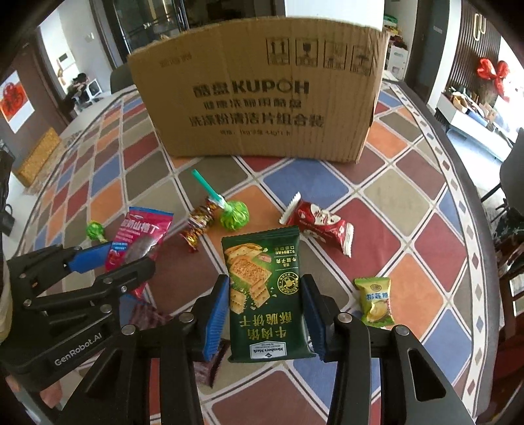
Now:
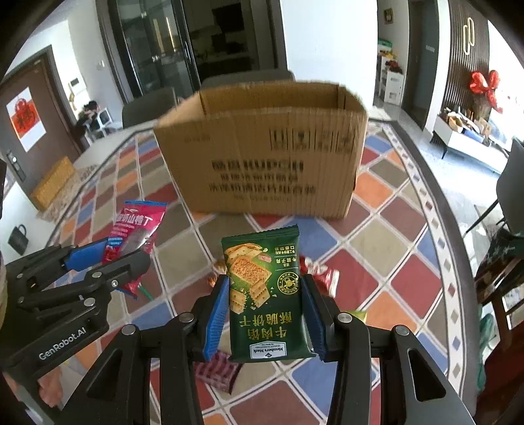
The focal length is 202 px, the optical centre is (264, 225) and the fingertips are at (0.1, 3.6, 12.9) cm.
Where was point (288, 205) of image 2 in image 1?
[288, 141]
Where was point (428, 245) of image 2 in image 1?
[449, 206]
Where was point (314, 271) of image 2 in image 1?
[324, 221]
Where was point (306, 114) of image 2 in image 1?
[313, 21]
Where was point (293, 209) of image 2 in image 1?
[294, 147]
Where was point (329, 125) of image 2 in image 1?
[342, 36]
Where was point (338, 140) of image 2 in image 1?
[353, 55]
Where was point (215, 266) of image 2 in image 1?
[193, 216]
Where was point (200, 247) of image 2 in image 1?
[179, 197]
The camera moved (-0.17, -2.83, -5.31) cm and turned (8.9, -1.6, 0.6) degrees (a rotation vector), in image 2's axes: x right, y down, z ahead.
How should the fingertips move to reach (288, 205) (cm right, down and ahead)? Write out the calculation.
Same point in image 1: (288, 141)
Lens distortion: too large to triangulate
Depth: about 25.3 cm
Right of the camera = (x - centre x) * depth / focal length = (288 - 264) * 25.3 / 202 = 3.0 cm
Down from the camera = (y - centre y) * depth / focal length = (205 - 225) * 25.3 / 202 = -2.5 cm
From the fingertips = (right, down, depth) - fingertips = (3.0, -2.5, 25.3) - (0.1, 3.6, 12.9) = (2.9, -6.1, 12.4) cm
If I closed now, would that point be between the fingertips? no
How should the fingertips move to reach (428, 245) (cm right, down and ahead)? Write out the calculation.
Same point in image 1: (449, 206)
Lens distortion: too large to triangulate
Depth: about 21.7 cm
Right of the camera: about 23.3 cm
Down from the camera: about 2.8 cm
From the fingertips = (right, down, depth) - fingertips = (23.3, 2.8, 21.7) - (0.1, 3.6, 12.9) = (23.2, -0.8, 8.8) cm
If I closed now, would that point be between the fingertips? no
